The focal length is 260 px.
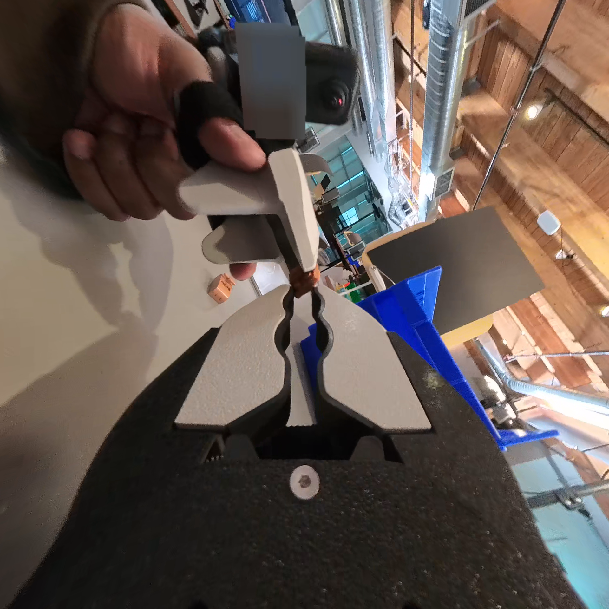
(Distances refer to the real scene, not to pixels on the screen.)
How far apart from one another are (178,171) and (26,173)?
85 millimetres

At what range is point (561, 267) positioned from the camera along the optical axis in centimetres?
369.0

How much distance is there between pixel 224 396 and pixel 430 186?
5.262 metres

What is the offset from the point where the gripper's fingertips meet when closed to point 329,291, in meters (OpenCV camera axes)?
(0.012, 0.003, -0.024)

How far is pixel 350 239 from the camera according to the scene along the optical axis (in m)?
4.745

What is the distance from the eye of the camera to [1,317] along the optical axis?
0.104 meters

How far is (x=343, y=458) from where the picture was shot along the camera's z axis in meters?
0.186

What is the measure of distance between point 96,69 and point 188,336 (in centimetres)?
15.4

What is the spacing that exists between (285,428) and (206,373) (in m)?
0.169

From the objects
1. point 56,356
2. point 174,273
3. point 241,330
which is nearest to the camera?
point 241,330

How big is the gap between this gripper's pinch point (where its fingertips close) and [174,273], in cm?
12.7

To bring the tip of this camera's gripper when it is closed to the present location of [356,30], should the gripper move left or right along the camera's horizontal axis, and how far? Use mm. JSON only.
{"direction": "right", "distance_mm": 952}

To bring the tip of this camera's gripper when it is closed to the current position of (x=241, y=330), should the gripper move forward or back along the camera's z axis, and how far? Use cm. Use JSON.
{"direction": "back", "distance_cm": 5.0}

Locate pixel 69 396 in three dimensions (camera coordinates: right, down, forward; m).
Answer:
(-0.104, 0.041, 0.112)

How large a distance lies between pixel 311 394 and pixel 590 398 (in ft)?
15.200

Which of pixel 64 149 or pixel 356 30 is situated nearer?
pixel 64 149

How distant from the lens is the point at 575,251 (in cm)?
282.0

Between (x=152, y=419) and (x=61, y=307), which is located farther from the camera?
(x=61, y=307)

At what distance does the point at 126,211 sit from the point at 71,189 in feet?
0.154

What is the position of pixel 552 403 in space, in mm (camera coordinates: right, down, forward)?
(4530, 1817, 4669)

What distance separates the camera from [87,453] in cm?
10.9

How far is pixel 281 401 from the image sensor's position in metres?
0.071

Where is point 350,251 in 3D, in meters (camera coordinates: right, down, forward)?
(0.845, -0.979, 4.710)

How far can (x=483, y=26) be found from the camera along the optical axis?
2.858m

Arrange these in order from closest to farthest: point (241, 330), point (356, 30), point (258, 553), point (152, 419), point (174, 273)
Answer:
1. point (258, 553)
2. point (152, 419)
3. point (241, 330)
4. point (174, 273)
5. point (356, 30)

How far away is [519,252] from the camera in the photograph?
73.5 centimetres

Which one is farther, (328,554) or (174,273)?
(174,273)
